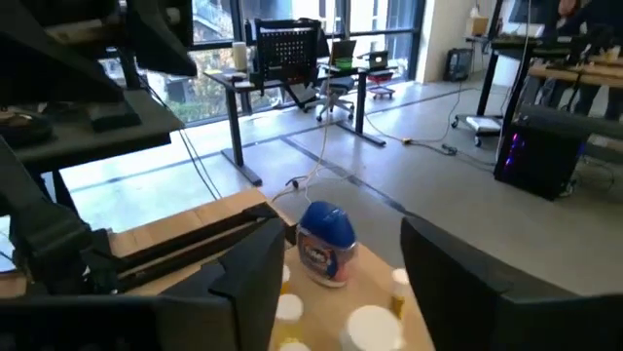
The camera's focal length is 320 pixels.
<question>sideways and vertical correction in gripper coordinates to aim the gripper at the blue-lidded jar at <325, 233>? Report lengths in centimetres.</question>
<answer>left 0.3 centimetres; down 11.5 centimetres</answer>
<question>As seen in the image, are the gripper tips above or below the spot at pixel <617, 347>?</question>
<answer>above</answer>
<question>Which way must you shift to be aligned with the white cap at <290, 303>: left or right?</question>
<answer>left</answer>
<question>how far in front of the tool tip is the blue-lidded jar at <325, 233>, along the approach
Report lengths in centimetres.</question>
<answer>18.8 centimetres</answer>
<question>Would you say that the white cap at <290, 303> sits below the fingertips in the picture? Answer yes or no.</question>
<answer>yes</answer>
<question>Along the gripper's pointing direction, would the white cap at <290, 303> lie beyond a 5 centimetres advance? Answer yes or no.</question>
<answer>yes</answer>
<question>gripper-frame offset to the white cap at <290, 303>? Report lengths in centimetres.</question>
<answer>left 3.4 centimetres; down 14.2 centimetres; forward 11.8 centimetres</answer>
